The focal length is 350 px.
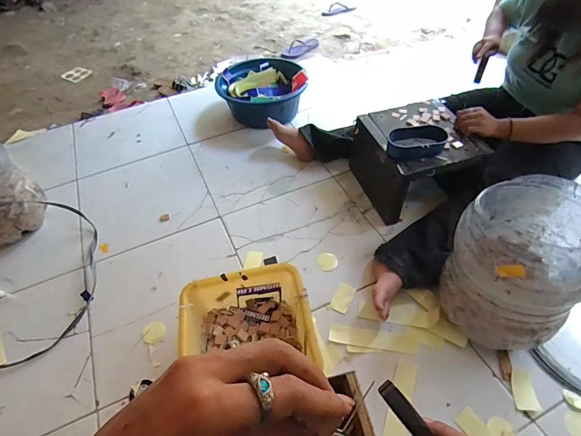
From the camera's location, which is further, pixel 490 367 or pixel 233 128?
pixel 233 128

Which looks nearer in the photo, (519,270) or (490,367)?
(519,270)

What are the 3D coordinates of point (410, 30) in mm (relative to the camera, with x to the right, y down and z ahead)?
(641, -996, 1844)

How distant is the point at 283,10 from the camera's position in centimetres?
209.2

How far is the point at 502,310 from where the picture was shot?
694mm

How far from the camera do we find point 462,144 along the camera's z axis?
2.951 ft

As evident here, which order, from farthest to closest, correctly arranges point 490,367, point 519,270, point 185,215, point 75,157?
point 75,157 → point 185,215 → point 490,367 → point 519,270

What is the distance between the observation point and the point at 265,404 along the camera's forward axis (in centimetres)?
17.3

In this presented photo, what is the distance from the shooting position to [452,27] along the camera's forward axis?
177.3 cm

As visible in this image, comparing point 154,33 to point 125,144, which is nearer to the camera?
point 125,144

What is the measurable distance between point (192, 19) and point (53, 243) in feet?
5.544

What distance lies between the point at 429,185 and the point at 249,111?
68.8cm

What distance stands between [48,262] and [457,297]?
1.082 meters

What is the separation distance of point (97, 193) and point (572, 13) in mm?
1404

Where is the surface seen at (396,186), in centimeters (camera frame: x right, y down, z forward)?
(27.3, -8.1, 88.9)

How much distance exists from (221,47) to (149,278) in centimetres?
147.0

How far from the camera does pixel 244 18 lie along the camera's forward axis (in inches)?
81.35

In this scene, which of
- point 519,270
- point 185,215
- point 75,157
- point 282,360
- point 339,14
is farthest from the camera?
point 339,14

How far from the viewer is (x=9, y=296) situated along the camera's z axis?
91.7 centimetres

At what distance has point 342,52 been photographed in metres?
1.740

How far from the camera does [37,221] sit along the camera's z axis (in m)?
1.028

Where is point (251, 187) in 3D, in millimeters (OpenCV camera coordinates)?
(-127, -99, 1118)

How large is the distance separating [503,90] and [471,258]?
2.389 feet
